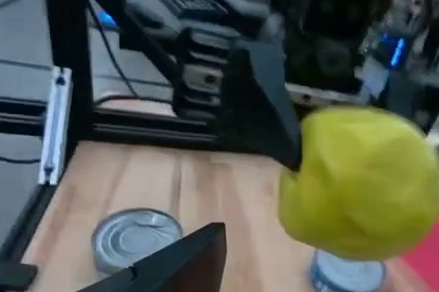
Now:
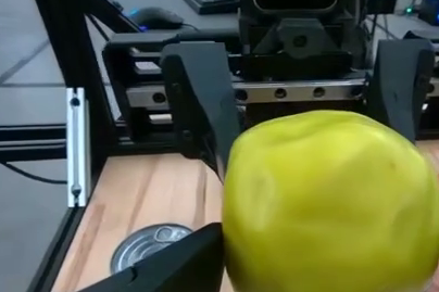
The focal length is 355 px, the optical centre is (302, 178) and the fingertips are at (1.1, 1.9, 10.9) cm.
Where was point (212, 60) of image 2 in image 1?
[272, 59]
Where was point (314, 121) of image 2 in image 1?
[364, 115]
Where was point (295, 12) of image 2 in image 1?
[328, 38]
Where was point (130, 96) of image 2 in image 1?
[186, 73]
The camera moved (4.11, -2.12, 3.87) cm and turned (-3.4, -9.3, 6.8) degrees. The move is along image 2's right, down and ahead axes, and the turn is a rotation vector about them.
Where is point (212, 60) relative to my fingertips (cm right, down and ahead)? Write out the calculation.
Match in image 1: (272, 59)
Lens distortion: small
Corrected for the turn = (272, 59) rotated by (3.4, 9.3, -6.8) degrees = (314, 37)
Shift in x = 314 - 212 = 102 px
Pixels from centre = 314 - 302 = 12 px
Depth = (focal length * move right - pixels from centre * move ahead) / shift = (355 * 4.11 - 12 * 3.87) / 102 = (1459.05 - 46.44) / 102 = 1412.61 / 102 = 13.8 cm
Right of the camera = (x - centre x) * depth / focal length = (212 - 302) * 13.8 / 355 = -3.5 cm
Down from the camera = (y - centre y) * depth / focal length = (60 - 178) * 13.8 / 355 = -4.6 cm
From the fingertips = (right, down, depth) - fingertips = (-3.5, -4.6, 13.8) - (1.1, 1.9, 10.9) = (-4.6, -6.5, 2.9) cm
Between the fingers? no
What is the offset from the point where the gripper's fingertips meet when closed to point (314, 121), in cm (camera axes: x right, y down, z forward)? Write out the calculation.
Match in image 1: (364, 115)
Lens distortion: small
Corrected for the turn = (364, 115) rotated by (3.4, 9.3, -6.8) degrees = (417, 79)
Shift in x = 417 - 314 = 103 px
Pixels from centre = 417 - 302 = 115 px
Depth = (focal length * move right - pixels from centre * move ahead) / shift = (355 * 4.11 - 115 * 3.87) / 103 = (1459.05 - 445.05) / 103 = 1014 / 103 = 9.8 cm
Right of the camera = (x - centre x) * depth / focal length = (314 - 302) * 9.8 / 355 = 0.3 cm
Down from the camera = (y - centre y) * depth / focal length = (121 - 178) * 9.8 / 355 = -1.6 cm
From the fingertips = (right, down, depth) - fingertips = (0.3, -1.6, 9.8) - (1.1, 1.9, 10.9) = (-0.8, -3.5, -1.1) cm
Between the fingers? no
